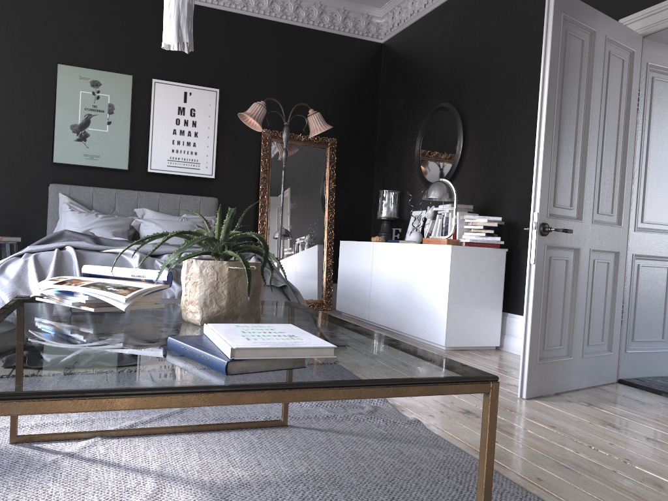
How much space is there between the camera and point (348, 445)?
7.82ft

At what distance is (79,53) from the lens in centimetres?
630

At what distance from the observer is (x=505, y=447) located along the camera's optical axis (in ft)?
8.20

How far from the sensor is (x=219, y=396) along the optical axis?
3.34 feet

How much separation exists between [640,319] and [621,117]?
4.72 feet

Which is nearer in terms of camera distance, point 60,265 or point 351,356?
point 351,356

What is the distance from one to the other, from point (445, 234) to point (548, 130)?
213 cm

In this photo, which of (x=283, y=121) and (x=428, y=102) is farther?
(x=283, y=121)

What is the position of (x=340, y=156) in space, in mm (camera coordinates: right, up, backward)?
(89, 1363, -7498)

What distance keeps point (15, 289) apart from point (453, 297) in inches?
126

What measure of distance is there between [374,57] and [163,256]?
4.55 meters

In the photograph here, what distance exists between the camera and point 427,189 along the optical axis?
201 inches

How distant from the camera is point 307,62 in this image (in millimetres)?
7269

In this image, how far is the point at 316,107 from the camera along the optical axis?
289 inches

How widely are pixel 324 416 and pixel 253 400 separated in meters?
1.75

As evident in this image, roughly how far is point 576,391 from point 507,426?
1.09 meters

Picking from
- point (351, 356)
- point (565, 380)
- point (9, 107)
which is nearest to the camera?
point (351, 356)

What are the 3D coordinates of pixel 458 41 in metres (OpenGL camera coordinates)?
(1.28, 2.28, -5.98)

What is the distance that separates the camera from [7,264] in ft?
12.9

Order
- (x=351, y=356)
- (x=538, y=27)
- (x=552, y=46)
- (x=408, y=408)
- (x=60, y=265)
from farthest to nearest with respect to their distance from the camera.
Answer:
(x=538, y=27) > (x=60, y=265) > (x=552, y=46) > (x=408, y=408) > (x=351, y=356)

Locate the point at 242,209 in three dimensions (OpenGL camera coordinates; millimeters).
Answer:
(-1110, 646, -7056)

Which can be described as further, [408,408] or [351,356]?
[408,408]

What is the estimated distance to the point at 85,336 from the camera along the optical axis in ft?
4.65
